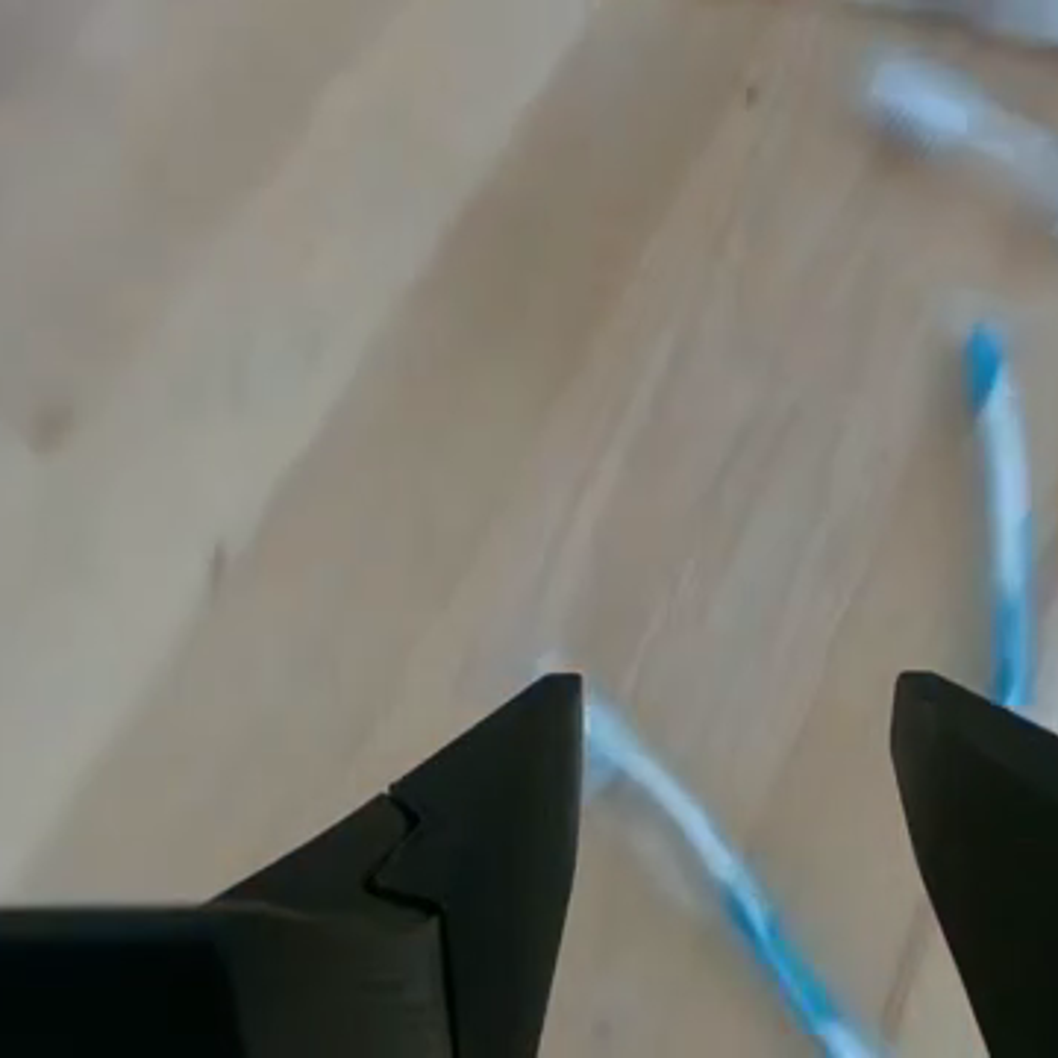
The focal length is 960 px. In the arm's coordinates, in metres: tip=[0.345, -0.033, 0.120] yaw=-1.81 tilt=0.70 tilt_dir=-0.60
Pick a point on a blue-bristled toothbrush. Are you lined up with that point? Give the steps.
Blue-bristled toothbrush: pixel (621, 762)
Where the gripper would land, going straight down: (544, 768)
Gap right in the image ≈ 0.018 m
Gap up in the image ≈ 0.001 m
Image right, in the arm's axes = (cos(yaw), sin(yaw)) = (cos(-1.81), sin(-1.81)) = (-0.237, -0.972)
Image up, in the arm's axes = (-sin(yaw), cos(yaw)) = (0.972, -0.237)
Move = gap right · image right + gap up · image up = 0.018 · (-0.237, -0.972) + 0.001 · (0.972, -0.237) = (-0.003, -0.018) m
Goal = tip + move = (0.345, -0.033) + (-0.003, -0.018) = (0.342, -0.051) m
Distance to move = √((-0.003)² + (-0.018)²) = 0.018 m
Lined up (within 0.02 m)? 0.018 < 0.02, so yes
